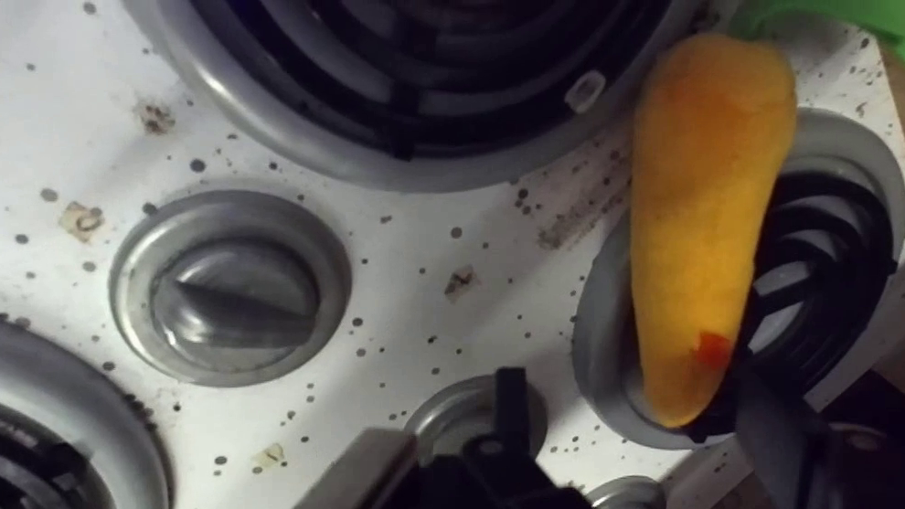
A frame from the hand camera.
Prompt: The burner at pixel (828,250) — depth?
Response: The depth is 23.2 cm.

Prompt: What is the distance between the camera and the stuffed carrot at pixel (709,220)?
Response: I'd say 16.4 cm.

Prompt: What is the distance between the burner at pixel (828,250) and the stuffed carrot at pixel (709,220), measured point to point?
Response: Looks like 9.0 cm.

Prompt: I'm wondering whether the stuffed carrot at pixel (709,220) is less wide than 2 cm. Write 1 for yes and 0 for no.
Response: 0

